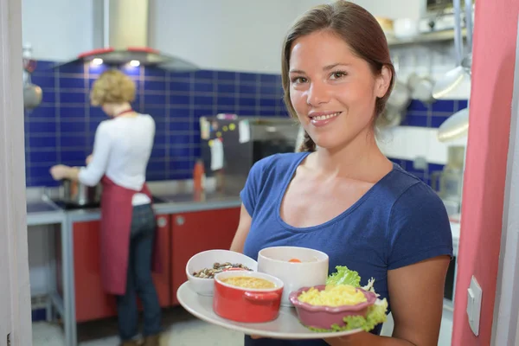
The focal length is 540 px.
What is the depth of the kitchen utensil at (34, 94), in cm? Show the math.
Endpoints: (30, 83), (30, 108)
Real size ≈ 14.8 cm
Size in pixels = 108 - 83 = 25 px
Distance = focal length × real size / size in pixels = 540 × 14.8 / 25 = 319.7 cm
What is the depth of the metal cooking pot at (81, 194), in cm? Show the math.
Endpoints: (63, 191), (99, 196)
Real size ≈ 21.5 cm
Size in pixels = √((99 - 63)² + (196 - 191)²) = 36 px
Distance = focal length × real size / size in pixels = 540 × 21.5 / 36 = 322.5 cm
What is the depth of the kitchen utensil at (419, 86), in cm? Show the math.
Endpoints: (424, 76), (424, 103)
Real size ≈ 17.1 cm
Size in pixels = 103 - 76 = 27 px
Distance = focal length × real size / size in pixels = 540 × 17.1 / 27 = 342.0 cm
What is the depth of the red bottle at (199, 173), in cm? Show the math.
Endpoints: (198, 159), (198, 192)
Real size ≈ 23.9 cm
Size in pixels = 192 - 159 = 33 px
Distance = focal length × real size / size in pixels = 540 × 23.9 / 33 = 391.1 cm
